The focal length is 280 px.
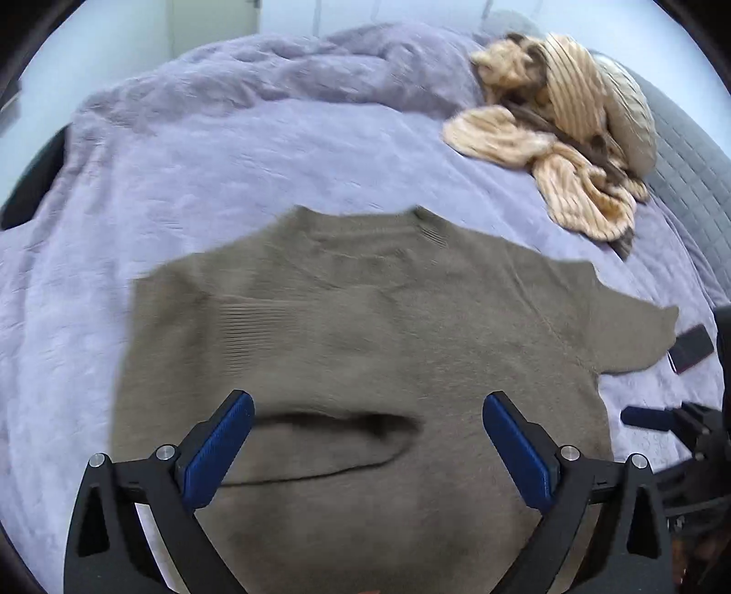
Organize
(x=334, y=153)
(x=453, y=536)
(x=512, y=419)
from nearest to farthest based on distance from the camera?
1. (x=512, y=419)
2. (x=453, y=536)
3. (x=334, y=153)

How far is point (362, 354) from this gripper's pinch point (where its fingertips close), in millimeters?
77

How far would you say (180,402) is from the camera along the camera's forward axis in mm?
160

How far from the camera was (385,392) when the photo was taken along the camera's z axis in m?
0.196

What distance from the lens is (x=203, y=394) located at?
168 mm

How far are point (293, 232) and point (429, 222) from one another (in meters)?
0.141

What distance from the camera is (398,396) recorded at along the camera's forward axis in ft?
0.643

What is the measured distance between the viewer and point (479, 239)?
0.291 metres

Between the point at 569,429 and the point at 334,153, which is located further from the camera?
the point at 334,153

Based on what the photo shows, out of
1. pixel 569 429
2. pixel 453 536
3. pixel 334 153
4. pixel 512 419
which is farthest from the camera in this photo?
pixel 334 153

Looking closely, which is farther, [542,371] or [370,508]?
[542,371]

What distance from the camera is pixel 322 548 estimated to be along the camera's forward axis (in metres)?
0.134

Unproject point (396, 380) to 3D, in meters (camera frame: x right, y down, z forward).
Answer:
(0.022, 0.051, 0.202)

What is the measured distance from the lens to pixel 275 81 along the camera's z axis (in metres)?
0.388

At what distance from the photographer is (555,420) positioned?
20.3cm

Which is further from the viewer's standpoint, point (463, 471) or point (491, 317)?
point (491, 317)

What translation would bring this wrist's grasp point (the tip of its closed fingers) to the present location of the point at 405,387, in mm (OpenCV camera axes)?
(28, 21, 70)

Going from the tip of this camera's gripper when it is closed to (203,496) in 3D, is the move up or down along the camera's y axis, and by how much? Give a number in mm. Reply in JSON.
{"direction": "down", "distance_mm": 21}

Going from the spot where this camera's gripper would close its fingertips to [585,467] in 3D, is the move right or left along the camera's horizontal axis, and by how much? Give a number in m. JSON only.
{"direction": "right", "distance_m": 0.063}

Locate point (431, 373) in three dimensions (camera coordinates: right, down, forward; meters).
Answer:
(0.049, 0.047, 0.209)

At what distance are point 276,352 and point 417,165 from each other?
1.012 ft

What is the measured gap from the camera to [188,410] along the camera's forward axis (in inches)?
6.27

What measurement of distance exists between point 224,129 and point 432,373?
0.438 m

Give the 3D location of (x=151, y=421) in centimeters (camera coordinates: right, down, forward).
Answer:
(-15.4, 7.8, 14.6)

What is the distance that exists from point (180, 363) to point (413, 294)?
19.9cm

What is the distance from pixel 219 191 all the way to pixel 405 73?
47.3 cm

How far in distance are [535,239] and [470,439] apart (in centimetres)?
28.0
